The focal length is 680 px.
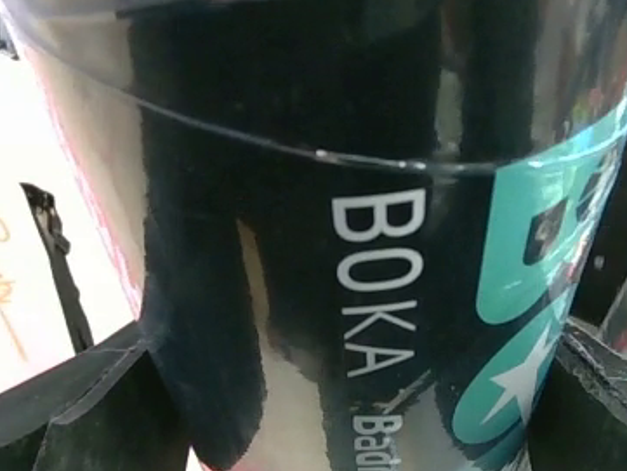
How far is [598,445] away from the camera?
9.5cm

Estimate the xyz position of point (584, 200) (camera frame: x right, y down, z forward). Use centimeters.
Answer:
(3.1, -0.4, 7.5)

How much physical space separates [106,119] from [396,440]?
0.059 m

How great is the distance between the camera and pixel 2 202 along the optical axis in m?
0.649

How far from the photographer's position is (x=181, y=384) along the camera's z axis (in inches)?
3.93

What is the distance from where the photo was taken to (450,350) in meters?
0.082

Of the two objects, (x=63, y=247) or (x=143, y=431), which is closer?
(x=143, y=431)

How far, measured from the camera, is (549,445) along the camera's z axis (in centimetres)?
11.9

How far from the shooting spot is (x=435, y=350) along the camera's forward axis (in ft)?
0.267

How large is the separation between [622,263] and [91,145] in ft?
0.554

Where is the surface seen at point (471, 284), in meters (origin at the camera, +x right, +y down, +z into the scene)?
(0.018, 0.005, 0.075)

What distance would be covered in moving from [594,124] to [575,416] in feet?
0.187

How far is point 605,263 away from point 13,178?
2.000 ft

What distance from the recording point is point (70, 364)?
106 millimetres

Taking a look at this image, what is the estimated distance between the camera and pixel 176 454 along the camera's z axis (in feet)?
0.430

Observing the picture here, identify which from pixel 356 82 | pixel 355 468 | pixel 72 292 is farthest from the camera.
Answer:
pixel 72 292

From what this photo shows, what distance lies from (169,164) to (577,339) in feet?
0.262

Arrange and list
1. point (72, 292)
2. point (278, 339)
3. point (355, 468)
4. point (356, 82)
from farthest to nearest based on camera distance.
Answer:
point (72, 292)
point (355, 468)
point (278, 339)
point (356, 82)

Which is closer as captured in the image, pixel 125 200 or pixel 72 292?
pixel 125 200

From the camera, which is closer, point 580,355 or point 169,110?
point 169,110

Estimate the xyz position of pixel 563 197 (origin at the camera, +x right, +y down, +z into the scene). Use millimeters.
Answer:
(27, -4, 72)

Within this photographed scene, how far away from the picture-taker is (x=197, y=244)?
0.072m
